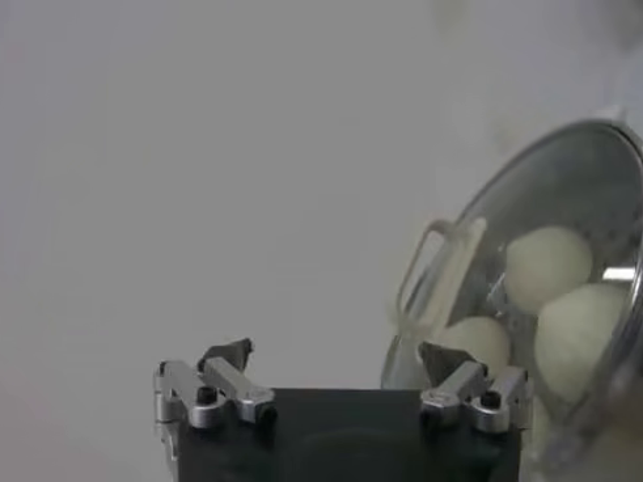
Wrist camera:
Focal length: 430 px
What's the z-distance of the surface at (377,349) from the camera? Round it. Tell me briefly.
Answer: The surface at (377,349) sits about 61cm away.
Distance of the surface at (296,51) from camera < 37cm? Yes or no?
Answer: no
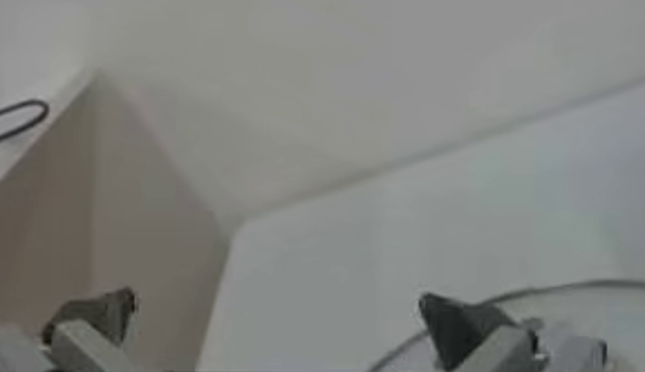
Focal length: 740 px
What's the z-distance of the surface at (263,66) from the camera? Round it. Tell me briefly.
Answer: The surface at (263,66) sits about 68cm away.
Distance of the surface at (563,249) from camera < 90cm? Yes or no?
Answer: yes
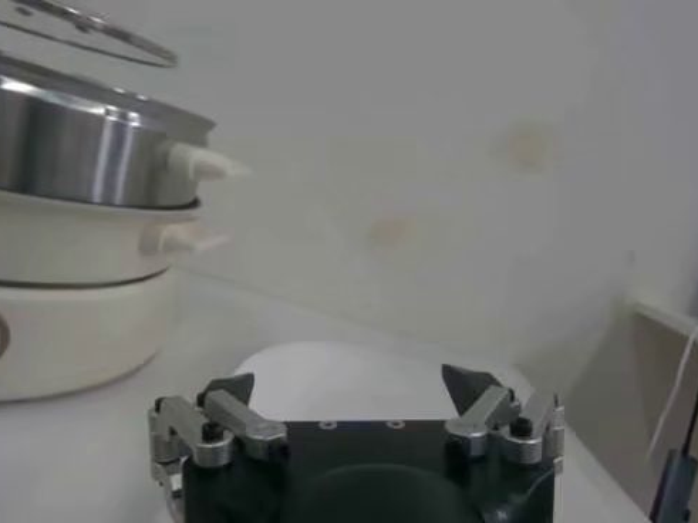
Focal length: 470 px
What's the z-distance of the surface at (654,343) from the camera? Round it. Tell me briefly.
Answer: The surface at (654,343) sits about 73cm away.
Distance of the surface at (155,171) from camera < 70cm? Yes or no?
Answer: yes
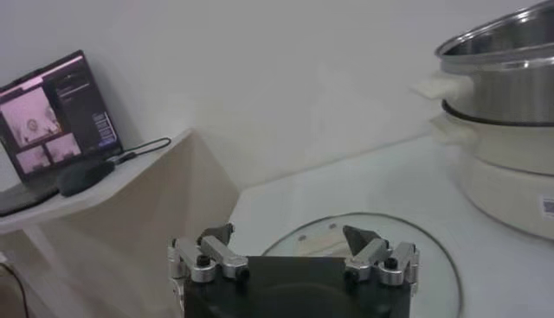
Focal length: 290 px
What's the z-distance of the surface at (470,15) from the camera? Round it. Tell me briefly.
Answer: The surface at (470,15) sits about 56cm away.
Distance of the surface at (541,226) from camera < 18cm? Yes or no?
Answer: no
